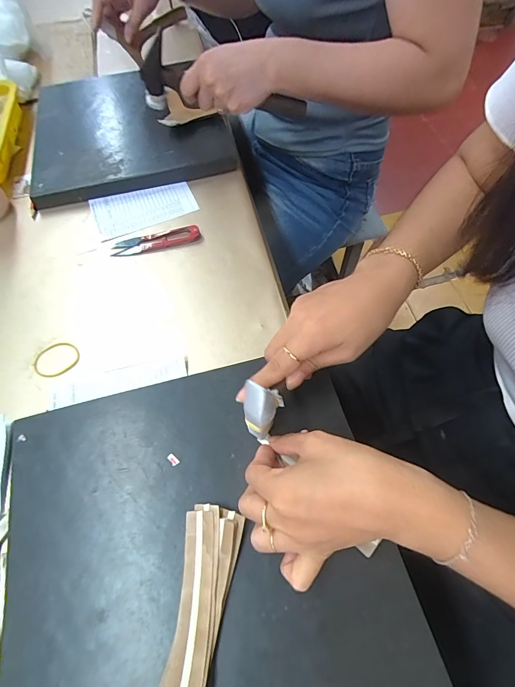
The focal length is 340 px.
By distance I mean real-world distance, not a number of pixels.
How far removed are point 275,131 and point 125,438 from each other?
56.3 centimetres

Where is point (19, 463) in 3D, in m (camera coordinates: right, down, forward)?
(-0.215, 0.109, 0.304)

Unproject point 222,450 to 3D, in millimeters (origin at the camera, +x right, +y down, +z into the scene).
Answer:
(-31, 97, 303)

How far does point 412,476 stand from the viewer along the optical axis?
21.5cm

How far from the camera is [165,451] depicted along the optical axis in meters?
0.304

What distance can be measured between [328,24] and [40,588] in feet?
2.193

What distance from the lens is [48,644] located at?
244 mm

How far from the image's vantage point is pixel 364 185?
2.074 feet

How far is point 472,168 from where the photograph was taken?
0.320 meters

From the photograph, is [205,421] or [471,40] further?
[471,40]

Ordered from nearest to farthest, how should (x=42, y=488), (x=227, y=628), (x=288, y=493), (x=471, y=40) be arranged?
(x=288, y=493) < (x=227, y=628) < (x=42, y=488) < (x=471, y=40)

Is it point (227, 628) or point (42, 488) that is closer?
point (227, 628)

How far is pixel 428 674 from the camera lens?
0.749 feet

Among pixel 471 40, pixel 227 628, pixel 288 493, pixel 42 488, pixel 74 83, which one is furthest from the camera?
pixel 74 83

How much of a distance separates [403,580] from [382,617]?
3.0 cm

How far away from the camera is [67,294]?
16.29 inches

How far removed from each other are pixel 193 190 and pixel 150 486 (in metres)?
0.409

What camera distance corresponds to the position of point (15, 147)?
55.1 centimetres

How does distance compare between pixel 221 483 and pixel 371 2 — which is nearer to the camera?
pixel 221 483

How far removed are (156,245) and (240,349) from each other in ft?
0.624

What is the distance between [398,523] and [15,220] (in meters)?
0.585

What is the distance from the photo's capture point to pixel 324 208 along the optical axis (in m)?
0.621

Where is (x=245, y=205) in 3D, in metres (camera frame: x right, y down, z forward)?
(-0.018, -0.199, 0.483)
